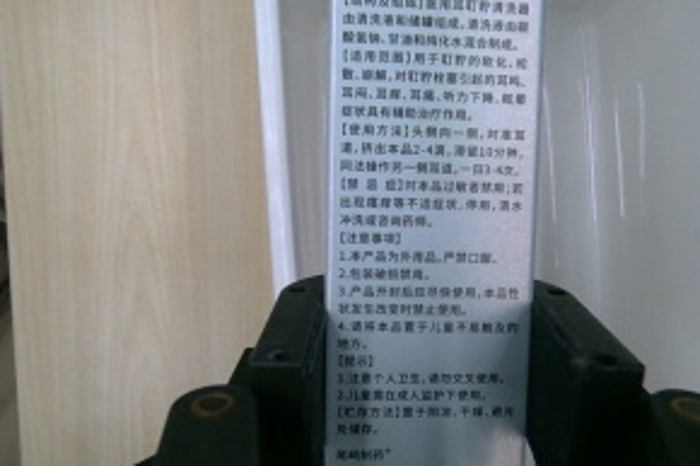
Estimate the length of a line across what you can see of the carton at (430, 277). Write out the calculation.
Real span ≈ 3.5 cm
Edge pixels: (326, 274), (531, 280)
Span in the image = √((531 − 326)² + (280 − 274)²) = 205 px
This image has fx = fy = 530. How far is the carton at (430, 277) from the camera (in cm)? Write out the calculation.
Distance = focal length × real span / span in the image = 530 × 3.5 / 205 = 9.0 cm
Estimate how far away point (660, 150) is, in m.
0.291
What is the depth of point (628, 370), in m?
0.070
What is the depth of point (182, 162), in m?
0.284
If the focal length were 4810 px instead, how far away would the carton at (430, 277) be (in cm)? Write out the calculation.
Distance = focal length × real span / span in the image = 4810 × 3.5 / 205 = 82.1 cm
